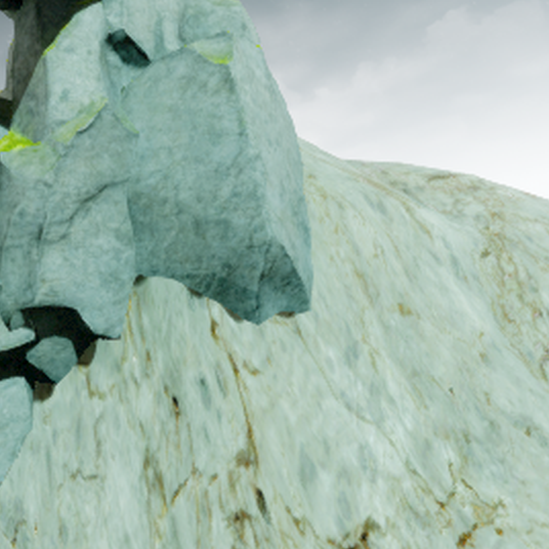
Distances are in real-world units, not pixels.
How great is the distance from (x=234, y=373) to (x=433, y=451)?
4.22 meters

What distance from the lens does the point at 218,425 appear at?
46.1 ft

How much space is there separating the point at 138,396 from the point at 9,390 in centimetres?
305

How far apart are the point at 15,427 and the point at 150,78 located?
27.8ft

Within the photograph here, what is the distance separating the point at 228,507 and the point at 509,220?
1029 cm

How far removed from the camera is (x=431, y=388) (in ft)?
50.1

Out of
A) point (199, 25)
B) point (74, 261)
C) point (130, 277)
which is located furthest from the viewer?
point (199, 25)

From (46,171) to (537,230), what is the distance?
40.7 ft

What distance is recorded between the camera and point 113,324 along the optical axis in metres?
14.5

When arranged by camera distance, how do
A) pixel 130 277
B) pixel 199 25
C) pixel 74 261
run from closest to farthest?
1. pixel 74 261
2. pixel 130 277
3. pixel 199 25

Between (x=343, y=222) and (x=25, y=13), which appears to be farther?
(x=343, y=222)

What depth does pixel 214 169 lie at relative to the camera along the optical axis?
45.6 feet

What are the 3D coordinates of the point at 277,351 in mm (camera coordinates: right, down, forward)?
(-45, 1607, 14749)

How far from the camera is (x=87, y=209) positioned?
13574 millimetres

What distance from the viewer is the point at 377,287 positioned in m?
15.9

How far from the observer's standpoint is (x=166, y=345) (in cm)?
1442

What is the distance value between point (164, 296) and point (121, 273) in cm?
109

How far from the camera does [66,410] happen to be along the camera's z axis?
1472 cm

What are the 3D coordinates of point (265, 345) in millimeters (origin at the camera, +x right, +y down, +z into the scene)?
(-304, 1481, 14703)

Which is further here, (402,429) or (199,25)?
(199,25)

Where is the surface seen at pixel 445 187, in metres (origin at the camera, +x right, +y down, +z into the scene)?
(4.47, -2.46, 19.05)

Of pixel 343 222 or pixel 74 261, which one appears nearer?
pixel 74 261

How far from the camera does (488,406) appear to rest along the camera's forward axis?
1534 cm
